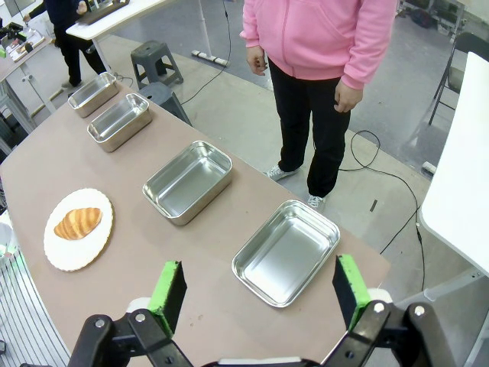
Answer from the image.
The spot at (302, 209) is 5.0 cm above the tabletop.
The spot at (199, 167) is 0.0 cm above the tabletop.
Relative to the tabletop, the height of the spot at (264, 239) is 2.2 cm.
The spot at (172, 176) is 1.6 cm above the tabletop.
